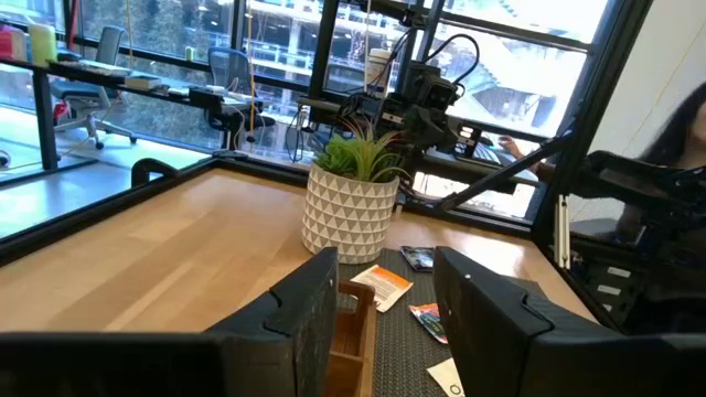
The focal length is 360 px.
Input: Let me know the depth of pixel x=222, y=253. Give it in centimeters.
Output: Roughly 49.2 centimeters from the viewpoint.
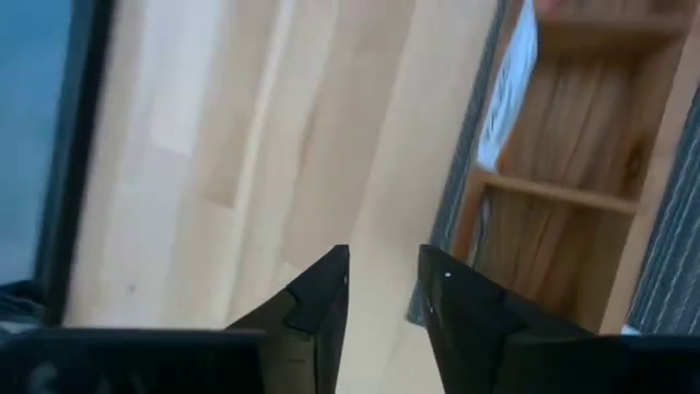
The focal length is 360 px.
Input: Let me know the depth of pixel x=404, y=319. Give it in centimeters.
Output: Roughly 23.7 centimeters from the viewpoint.
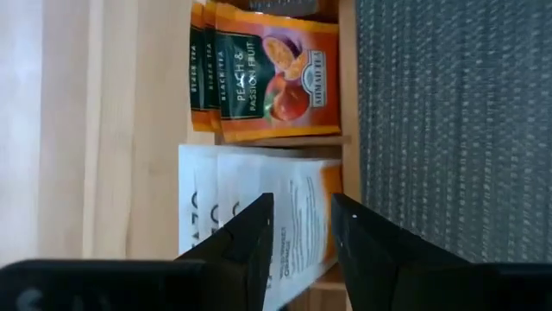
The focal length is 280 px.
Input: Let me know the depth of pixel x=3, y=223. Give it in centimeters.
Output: Roughly 26.1 centimeters from the viewpoint.
